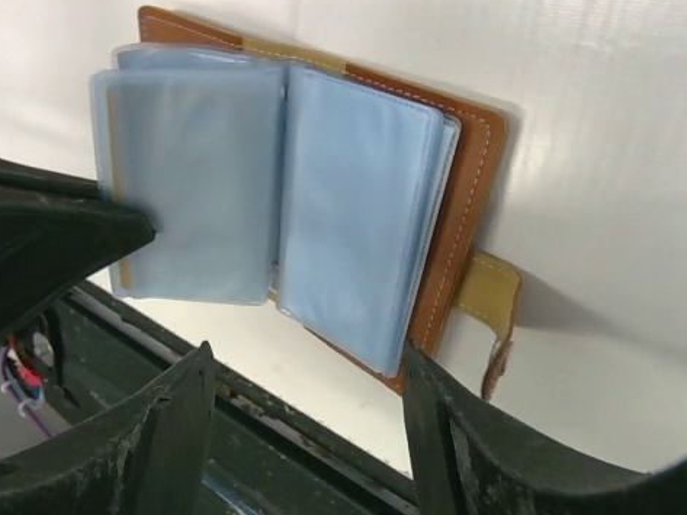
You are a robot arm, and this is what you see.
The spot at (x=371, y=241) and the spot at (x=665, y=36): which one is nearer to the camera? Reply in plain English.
The spot at (x=665, y=36) is closer to the camera.

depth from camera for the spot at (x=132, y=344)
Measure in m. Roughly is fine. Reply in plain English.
Maybe 0.36 m.

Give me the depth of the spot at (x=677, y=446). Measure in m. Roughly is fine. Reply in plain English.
About 0.16 m from the camera.

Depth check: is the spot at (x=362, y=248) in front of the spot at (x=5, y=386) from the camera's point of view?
Yep

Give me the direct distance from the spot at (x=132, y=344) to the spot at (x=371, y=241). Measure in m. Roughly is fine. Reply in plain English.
I get 0.23 m.

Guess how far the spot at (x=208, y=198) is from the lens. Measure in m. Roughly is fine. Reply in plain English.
I'd estimate 0.20 m.

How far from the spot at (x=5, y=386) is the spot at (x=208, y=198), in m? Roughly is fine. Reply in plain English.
Around 0.46 m.

